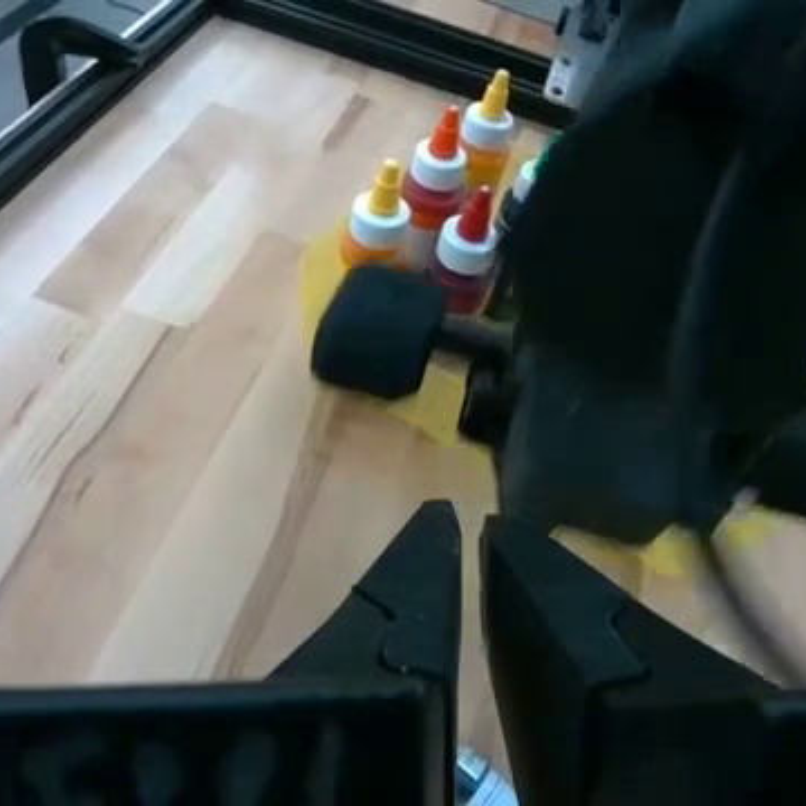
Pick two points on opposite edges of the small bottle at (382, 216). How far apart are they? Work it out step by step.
Physical size ≈ 2.7 cm
Edges: (353, 208), (409, 224)
Apparent size = √((409 − 353)² + (224 − 208)²) = 58 px
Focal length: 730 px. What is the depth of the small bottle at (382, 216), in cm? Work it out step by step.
Depth = focal length × physical size / apparent size = 730 × 2.7 / 58 = 34.0 cm
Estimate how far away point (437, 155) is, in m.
0.369
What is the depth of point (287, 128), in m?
0.523
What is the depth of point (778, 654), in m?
0.348
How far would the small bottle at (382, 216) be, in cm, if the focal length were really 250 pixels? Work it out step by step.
Depth = focal length × physical size / apparent size = 250 × 2.7 / 58 = 11.6 cm
